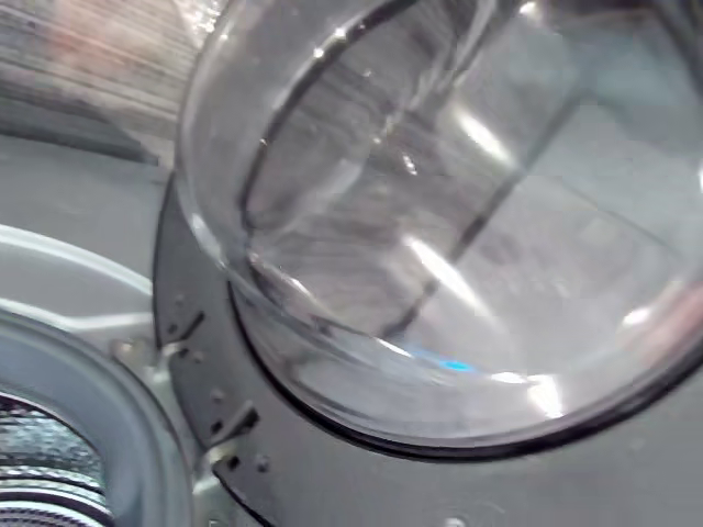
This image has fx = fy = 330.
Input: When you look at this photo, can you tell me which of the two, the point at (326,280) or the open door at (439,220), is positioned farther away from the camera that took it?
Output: the open door at (439,220)
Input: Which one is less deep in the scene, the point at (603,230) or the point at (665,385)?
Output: the point at (665,385)
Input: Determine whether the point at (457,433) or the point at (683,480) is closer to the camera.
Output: the point at (683,480)
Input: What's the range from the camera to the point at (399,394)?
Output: 166 mm
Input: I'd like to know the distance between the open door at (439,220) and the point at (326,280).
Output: 88 mm
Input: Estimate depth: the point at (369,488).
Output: 175 mm
